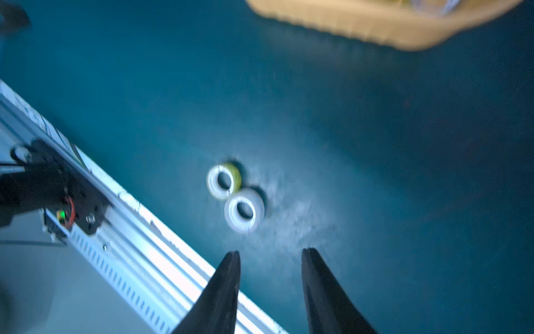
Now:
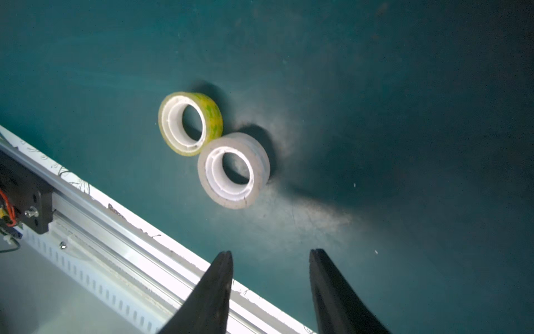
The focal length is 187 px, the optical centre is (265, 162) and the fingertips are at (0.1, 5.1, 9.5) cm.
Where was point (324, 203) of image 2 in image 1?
[292, 237]
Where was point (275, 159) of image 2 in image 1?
[267, 207]
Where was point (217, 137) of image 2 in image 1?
[237, 191]
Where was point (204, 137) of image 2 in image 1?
[231, 191]
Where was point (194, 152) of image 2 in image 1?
[224, 198]
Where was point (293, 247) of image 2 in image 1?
[272, 263]
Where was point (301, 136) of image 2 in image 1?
[283, 197]
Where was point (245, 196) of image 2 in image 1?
[249, 228]
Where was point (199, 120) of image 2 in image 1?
[229, 180]
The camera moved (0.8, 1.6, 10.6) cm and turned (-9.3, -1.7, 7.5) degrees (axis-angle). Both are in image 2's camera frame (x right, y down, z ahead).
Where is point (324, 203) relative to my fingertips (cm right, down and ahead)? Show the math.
Match in image 1: (292, 237)
Lens distortion: small
With the camera's turn undone = (292, 237) rotated by (9.3, 1.7, -7.5) degrees = (303, 200)
Disparity in x = 303 − 324 = -21 px
Pixels from centre = 303 − 265 = 38 px
Depth = (focal length × move right − pixels from centre × move ahead) / disparity = (187 × 0.8 − 38 × 10.6) / (-21) = (149.6 − 402.8) / (-21) = -253.2 / (-21) = 12.1 cm
Right of the camera = (x − centre x) × depth / focal length = (324 − 265) × 12.1 / 187 = 3.8 cm
Down from the camera = (y − centre y) × depth / focal length = (203 − 162) × 12.1 / 187 = 2.7 cm
Offset = (right, down, depth) − fingertips = (3.8, 2.7, 12.1) − (0.1, 5.1, 9.5) = (3.7, -2.4, 2.6) cm
Is that point where the fingertips would close? no
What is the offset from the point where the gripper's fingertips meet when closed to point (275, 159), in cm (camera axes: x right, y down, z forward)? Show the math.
Match in image 1: (267, 207)
Lens distortion: small, but non-square pixels can throw off triangulation
Estimated depth ≈ 13.1 cm
Right of the camera = (x − centre x) × depth / focal length = (275 − 265) × 13.1 / 187 = 0.7 cm
Down from the camera = (y − centre y) × depth / focal length = (159 − 162) × 13.1 / 187 = -0.2 cm
Offset = (right, down, depth) − fingertips = (0.7, -0.2, 13.1) − (0.1, 5.1, 9.5) = (0.6, -5.3, 3.6) cm
Is that point where the fingertips would close? no
